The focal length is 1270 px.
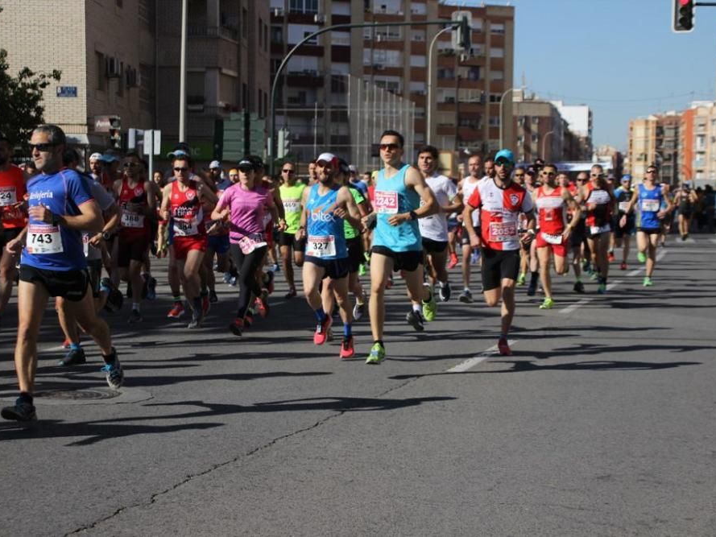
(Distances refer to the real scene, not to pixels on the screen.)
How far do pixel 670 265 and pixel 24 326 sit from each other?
2284cm

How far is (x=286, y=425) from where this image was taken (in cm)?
772

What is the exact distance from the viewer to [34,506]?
18.3ft

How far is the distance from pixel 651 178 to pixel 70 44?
20851 mm

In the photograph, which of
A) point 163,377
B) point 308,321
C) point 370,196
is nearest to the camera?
point 163,377

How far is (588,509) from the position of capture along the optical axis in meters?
5.70

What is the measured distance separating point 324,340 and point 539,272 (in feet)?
24.4

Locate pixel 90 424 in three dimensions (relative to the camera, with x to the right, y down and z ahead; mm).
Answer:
(-1614, 943, 7637)

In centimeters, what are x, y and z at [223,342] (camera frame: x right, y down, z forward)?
(-133, 73, 1250)

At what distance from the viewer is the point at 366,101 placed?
6228 cm

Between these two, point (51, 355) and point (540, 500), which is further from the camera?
point (51, 355)

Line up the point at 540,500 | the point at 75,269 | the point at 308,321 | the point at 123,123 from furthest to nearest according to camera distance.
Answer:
the point at 123,123 → the point at 308,321 → the point at 75,269 → the point at 540,500

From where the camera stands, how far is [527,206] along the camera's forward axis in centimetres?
1237

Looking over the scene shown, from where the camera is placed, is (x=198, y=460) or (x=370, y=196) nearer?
(x=198, y=460)

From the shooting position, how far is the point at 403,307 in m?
16.8

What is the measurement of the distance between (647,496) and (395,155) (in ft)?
18.7

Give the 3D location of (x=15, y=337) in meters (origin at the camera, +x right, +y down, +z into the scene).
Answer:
(-3.41, 0.69, 12.59)

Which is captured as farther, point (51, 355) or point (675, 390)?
point (51, 355)

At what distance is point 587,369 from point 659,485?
457 cm

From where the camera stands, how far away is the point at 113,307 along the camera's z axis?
14056 mm

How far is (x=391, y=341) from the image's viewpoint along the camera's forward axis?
1281 cm

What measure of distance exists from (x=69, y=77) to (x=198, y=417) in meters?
31.3

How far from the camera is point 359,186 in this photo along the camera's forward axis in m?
18.7
